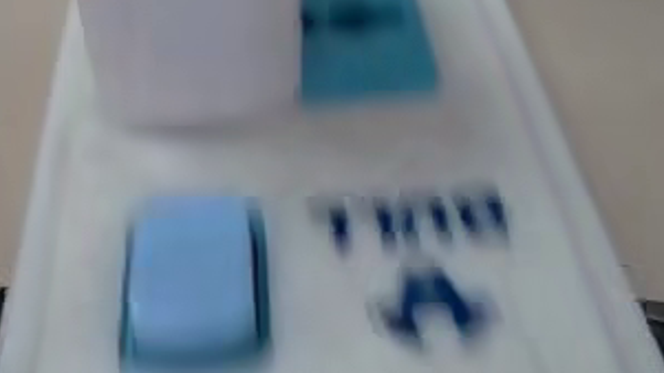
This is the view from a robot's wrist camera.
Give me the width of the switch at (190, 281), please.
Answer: 1.2 cm
